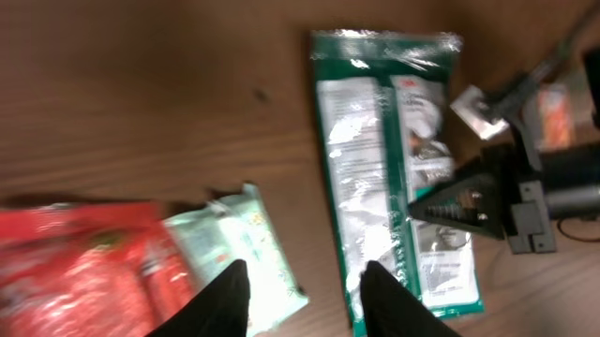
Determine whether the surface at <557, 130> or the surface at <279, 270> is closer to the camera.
the surface at <279, 270>
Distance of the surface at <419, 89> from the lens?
330 millimetres
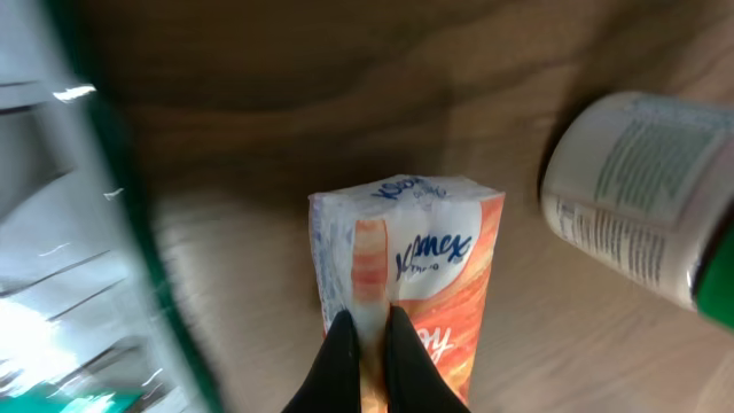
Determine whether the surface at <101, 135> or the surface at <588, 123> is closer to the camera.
the surface at <101, 135>
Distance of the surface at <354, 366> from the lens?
70 millimetres
